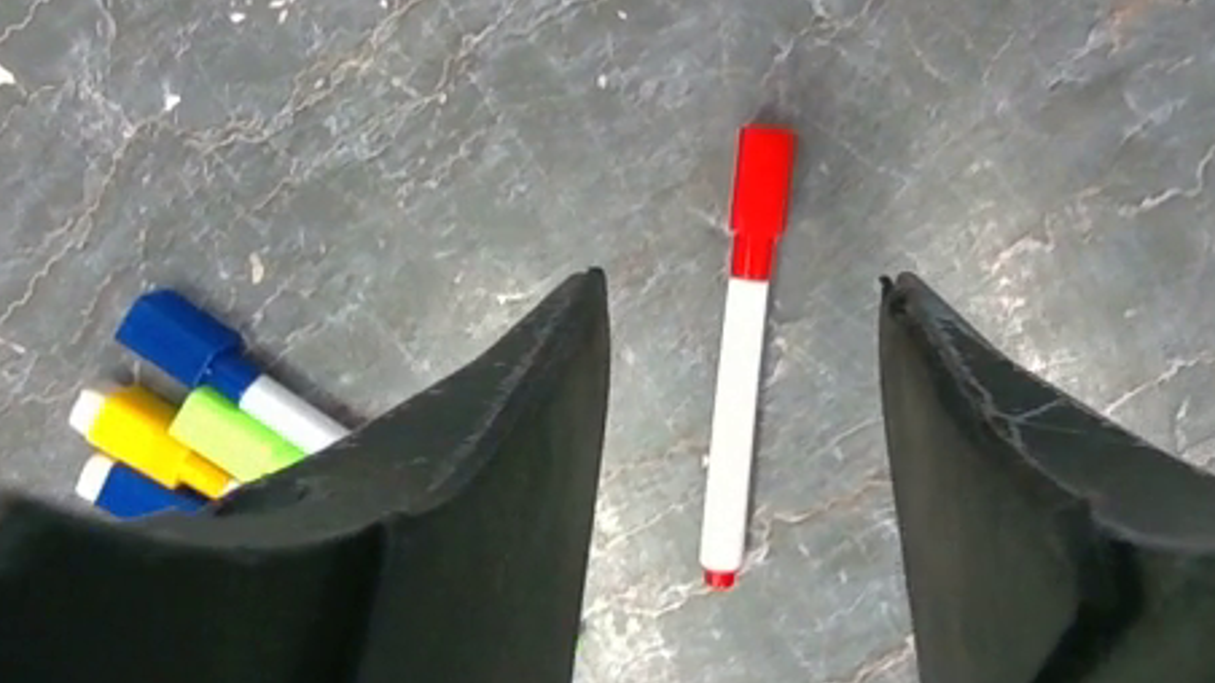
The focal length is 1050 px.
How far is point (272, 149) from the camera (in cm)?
24.9
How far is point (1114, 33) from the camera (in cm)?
23.2
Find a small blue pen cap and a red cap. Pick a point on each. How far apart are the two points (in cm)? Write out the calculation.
Small blue pen cap: at (168, 329), depth ≈ 24.2 cm
Red cap: at (764, 146), depth ≈ 23.2 cm
Offset in the image plane ≈ 14.5 cm
Depth offset = 24.2 - 23.2 = 1.0 cm
Straight-line distance = sqrt(offset in the image plane^2 + depth offset^2) = sqrt(14.5^2 + 1.0^2) = 14.5 cm
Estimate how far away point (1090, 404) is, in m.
0.236
